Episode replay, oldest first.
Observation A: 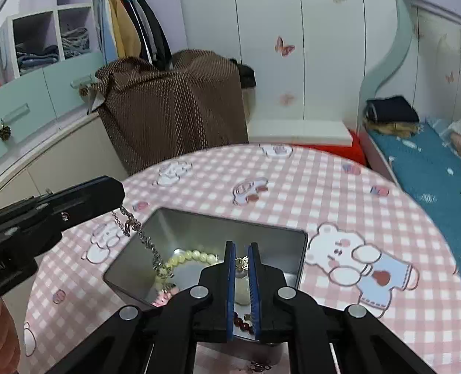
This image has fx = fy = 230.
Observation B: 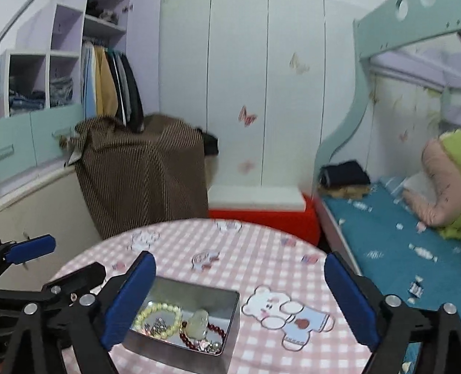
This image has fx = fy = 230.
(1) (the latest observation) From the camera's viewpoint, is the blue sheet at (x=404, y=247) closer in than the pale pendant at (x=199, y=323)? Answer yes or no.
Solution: No
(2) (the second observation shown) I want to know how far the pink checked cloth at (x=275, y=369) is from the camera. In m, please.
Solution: Somewhere near 0.201 metres.
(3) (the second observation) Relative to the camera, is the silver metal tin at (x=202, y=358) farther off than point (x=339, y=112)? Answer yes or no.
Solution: No
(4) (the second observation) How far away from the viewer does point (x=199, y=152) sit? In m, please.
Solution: Approximately 1.174 metres.
